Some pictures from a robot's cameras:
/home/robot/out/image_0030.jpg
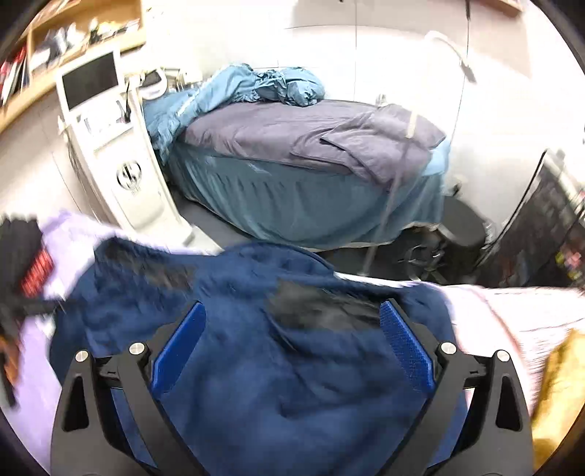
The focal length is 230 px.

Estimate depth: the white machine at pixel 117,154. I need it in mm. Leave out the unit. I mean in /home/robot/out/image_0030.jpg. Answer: 755
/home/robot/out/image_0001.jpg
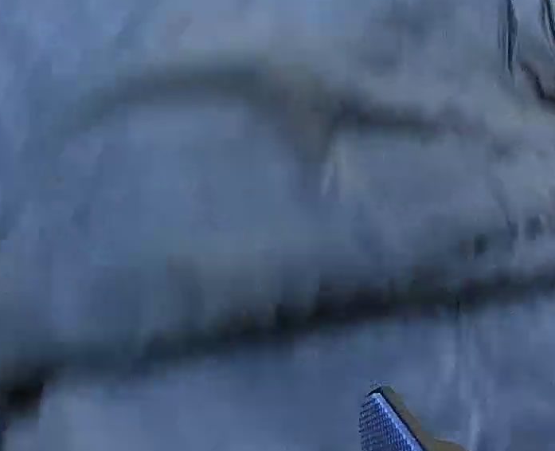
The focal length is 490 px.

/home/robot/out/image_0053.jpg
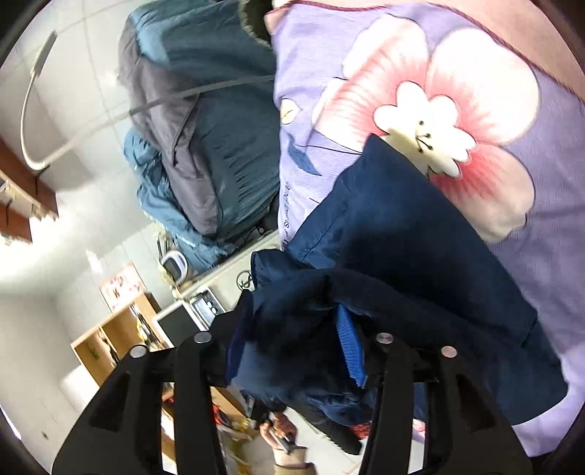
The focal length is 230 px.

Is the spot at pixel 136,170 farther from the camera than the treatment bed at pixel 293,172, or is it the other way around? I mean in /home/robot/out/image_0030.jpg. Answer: spot at pixel 136,170
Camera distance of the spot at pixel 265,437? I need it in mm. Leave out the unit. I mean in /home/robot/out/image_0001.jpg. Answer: 145
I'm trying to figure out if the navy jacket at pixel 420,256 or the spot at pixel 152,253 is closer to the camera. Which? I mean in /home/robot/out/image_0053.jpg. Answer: navy jacket at pixel 420,256
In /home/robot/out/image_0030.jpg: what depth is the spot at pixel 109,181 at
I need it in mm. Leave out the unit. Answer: 769
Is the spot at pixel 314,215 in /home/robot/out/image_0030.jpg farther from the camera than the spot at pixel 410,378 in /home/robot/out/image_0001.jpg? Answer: yes
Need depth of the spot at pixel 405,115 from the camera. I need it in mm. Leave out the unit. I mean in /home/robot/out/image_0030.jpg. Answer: 693
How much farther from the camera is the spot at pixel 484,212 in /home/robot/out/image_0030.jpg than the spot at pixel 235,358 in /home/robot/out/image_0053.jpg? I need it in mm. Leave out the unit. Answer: 781
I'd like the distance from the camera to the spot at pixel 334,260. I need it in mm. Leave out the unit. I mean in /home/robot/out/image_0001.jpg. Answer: 175
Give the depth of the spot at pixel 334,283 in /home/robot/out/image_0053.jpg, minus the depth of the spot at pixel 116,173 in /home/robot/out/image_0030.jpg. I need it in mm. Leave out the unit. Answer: -682
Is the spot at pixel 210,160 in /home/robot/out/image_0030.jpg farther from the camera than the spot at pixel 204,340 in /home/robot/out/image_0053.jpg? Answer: yes
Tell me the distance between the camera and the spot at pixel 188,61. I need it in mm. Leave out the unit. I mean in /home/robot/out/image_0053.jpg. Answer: 358
